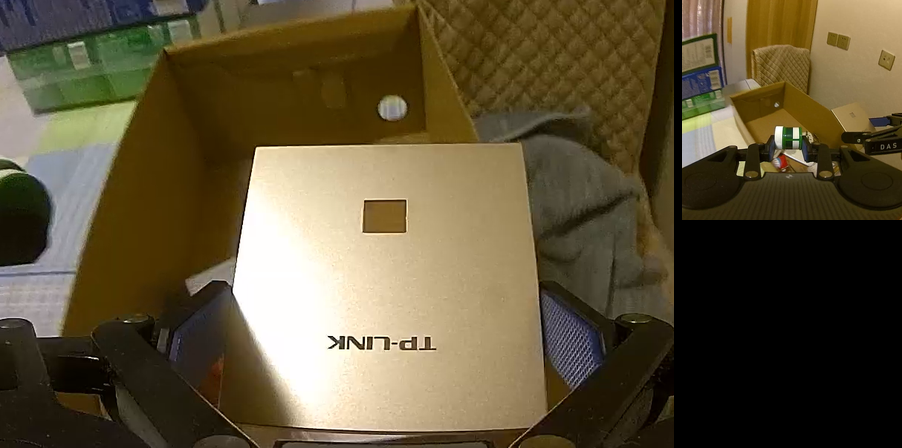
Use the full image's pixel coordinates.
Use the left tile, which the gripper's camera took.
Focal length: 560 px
Question: What's the slick gold TP-LINK box at (386, 281)'s width?
Answer: ~7.6cm

Question: Not the pixel distance, the real one: how far is the slick gold TP-LINK box at (386, 281) from the cardboard box at (126, 178)?
Answer: ~24.9cm

Question: Camera distance of the cardboard box at (126, 178)?
Answer: ~32.3cm

